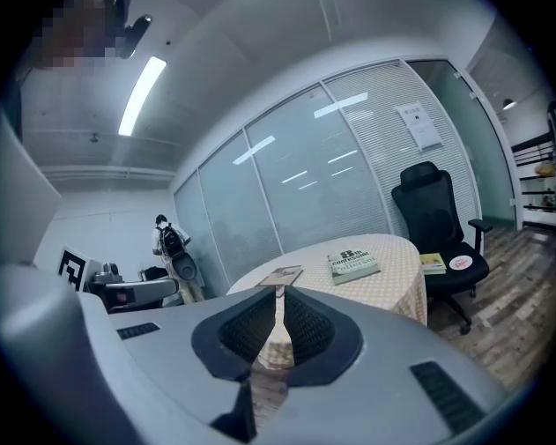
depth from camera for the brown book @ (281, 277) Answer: 59.1 cm.
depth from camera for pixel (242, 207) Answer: 163.0 cm.
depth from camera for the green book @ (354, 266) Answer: 42.3 cm.
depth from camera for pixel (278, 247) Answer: 146.6 cm.
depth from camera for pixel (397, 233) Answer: 92.7 cm.
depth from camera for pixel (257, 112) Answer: 139.4 cm.
